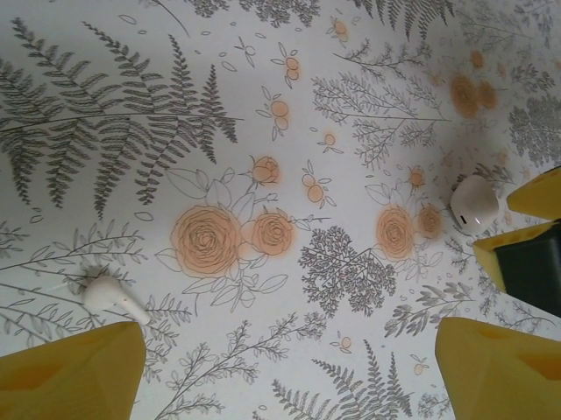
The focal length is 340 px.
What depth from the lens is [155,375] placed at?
17.0 centimetres

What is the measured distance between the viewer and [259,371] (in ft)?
0.645

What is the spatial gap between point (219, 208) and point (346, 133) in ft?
0.376

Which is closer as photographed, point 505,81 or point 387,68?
point 387,68

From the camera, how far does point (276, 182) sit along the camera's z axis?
219 millimetres

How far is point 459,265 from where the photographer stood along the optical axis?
0.971 feet

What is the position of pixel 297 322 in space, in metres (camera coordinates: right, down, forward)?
(0.009, 0.070, 0.213)

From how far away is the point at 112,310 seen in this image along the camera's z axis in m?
0.165

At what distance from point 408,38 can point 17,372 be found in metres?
0.344

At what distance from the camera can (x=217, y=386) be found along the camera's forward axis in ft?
0.605

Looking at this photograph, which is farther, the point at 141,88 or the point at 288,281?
the point at 288,281

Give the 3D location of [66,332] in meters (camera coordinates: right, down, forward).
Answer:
(-0.100, 0.056, 0.155)

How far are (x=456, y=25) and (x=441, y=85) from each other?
80 millimetres

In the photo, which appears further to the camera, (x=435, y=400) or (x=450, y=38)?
(x=450, y=38)

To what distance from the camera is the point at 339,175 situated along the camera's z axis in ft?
0.801

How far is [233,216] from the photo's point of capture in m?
0.202

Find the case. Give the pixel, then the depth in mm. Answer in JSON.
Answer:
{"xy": [474, 203], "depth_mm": 296}

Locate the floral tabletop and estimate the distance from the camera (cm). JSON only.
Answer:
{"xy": [351, 131], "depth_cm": 25.5}

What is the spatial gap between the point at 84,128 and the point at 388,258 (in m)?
0.214
